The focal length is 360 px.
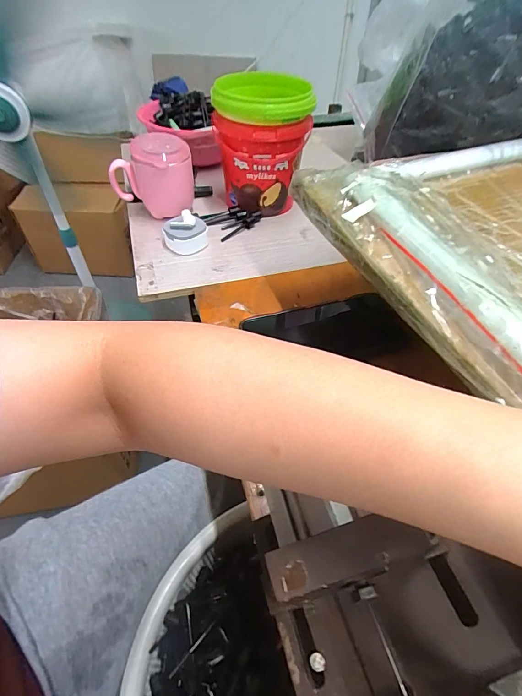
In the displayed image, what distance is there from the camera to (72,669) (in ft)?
1.019

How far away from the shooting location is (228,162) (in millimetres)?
503

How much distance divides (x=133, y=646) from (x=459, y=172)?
1.779 ft

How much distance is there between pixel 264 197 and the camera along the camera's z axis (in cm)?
52.2

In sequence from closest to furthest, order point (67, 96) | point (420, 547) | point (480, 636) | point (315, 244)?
point (420, 547) → point (480, 636) → point (315, 244) → point (67, 96)

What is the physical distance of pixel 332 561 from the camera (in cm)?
15.6

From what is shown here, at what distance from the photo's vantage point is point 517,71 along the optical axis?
0.324 metres

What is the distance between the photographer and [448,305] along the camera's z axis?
206 mm

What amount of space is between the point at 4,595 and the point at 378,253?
426 mm

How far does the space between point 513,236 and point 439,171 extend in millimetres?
99

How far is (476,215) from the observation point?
0.935 feet

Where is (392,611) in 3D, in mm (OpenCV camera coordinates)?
(71, 143, 195)

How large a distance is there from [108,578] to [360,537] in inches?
12.14

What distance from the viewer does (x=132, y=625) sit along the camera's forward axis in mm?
351

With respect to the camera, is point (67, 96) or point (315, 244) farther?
point (67, 96)

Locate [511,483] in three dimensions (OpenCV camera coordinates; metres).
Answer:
(0.062, 0.034, 0.089)

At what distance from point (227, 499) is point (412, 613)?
282 millimetres

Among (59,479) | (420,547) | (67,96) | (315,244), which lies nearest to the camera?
(420,547)

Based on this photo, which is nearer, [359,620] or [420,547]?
[420,547]

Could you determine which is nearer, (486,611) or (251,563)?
(486,611)

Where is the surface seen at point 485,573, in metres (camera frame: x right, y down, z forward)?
(0.122, 0.122, 0.195)

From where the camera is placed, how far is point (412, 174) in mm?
309

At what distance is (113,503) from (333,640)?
0.293 metres
